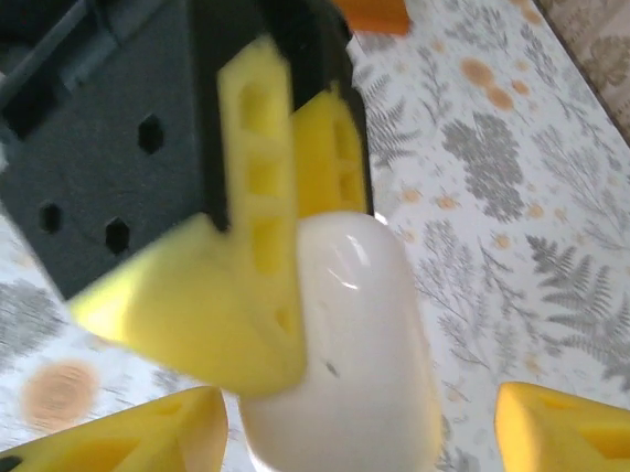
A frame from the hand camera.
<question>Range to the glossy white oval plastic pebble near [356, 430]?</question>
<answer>In camera coordinates, the glossy white oval plastic pebble near [356, 430] has a depth of 3.2 inches.</answer>
